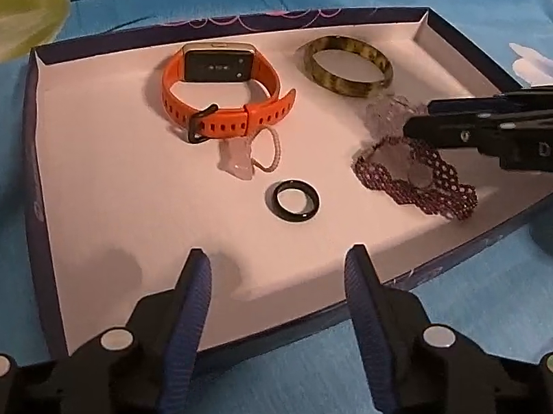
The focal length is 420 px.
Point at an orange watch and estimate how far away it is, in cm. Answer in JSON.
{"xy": [198, 62], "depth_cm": 23.9}
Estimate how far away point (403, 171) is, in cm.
21.9
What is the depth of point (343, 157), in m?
0.224
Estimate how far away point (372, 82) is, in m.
0.260
